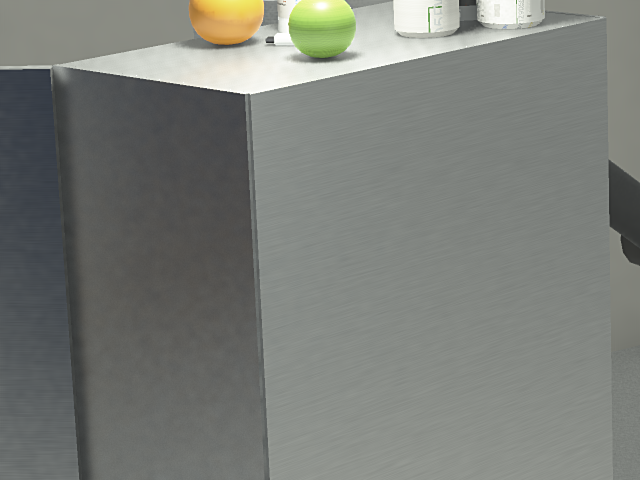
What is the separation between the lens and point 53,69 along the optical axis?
89.05 inches

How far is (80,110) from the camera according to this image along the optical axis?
7.364 feet

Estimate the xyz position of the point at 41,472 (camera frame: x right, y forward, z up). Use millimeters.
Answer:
(-273, 2354, -228)

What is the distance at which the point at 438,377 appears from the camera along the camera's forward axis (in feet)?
7.545

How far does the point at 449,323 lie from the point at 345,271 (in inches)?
6.25

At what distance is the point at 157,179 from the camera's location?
218.3 cm

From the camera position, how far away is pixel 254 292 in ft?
6.946

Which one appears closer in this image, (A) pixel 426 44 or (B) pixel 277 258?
(B) pixel 277 258

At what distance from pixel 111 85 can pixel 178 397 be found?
29.5 cm

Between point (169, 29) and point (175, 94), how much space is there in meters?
3.544

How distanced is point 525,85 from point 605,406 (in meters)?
0.375

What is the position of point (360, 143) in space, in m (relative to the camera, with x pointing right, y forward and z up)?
(0.037, 2.178, 0.088)

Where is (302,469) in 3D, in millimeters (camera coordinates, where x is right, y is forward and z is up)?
(-16, 2186, -209)

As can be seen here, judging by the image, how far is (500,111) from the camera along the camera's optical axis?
2307mm

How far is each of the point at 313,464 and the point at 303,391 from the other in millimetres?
73

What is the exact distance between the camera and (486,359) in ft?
7.696

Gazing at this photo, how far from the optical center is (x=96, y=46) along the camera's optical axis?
5.566m

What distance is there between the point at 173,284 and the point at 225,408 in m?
0.124

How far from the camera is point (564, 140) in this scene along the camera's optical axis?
2.381 m
